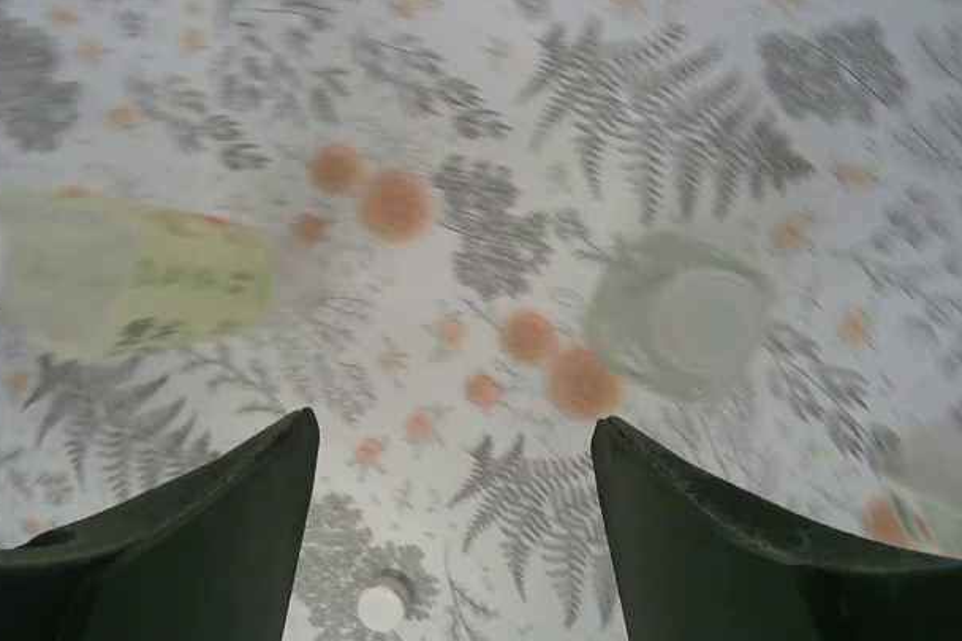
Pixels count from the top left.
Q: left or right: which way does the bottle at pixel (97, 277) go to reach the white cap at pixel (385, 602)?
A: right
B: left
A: A
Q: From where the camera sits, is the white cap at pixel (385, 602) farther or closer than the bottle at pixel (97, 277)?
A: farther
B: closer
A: A
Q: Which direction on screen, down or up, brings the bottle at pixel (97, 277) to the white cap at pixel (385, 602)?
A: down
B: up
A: A
